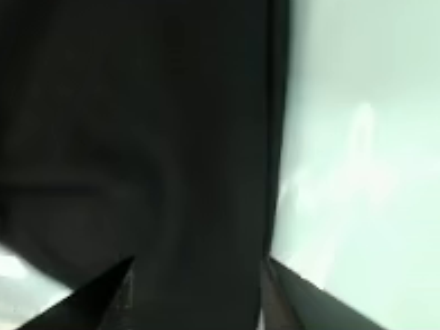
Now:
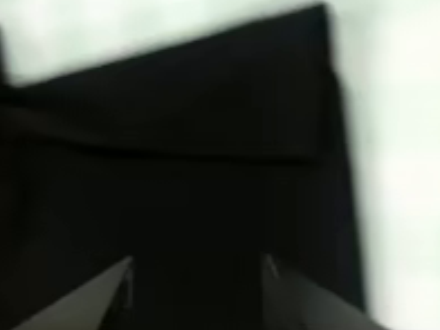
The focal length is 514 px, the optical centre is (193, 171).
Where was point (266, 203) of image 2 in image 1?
out of view
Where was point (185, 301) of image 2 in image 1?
out of view
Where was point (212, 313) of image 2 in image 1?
out of view
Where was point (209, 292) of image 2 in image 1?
out of view
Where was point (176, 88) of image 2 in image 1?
out of view
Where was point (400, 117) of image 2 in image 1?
out of view
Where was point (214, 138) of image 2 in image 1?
out of view
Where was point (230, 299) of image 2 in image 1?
out of view
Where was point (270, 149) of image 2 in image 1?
out of view
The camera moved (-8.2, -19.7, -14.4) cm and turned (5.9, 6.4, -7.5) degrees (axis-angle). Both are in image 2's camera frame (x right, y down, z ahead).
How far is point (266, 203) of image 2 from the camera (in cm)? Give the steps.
Match in image 1: out of view, so can't triangulate
Estimated depth: about 33.5 cm
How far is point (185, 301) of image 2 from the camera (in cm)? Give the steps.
Match in image 1: out of view, so can't triangulate
Estimated depth: about 35.8 cm
